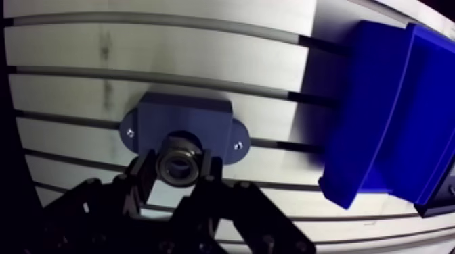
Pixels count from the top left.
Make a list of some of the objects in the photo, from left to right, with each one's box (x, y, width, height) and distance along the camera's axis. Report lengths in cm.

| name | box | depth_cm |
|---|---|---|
| black plastic part | [119, 92, 132, 72] | 20.5 |
| blue plastic bin | [319, 22, 136, 187] | 23.3 |

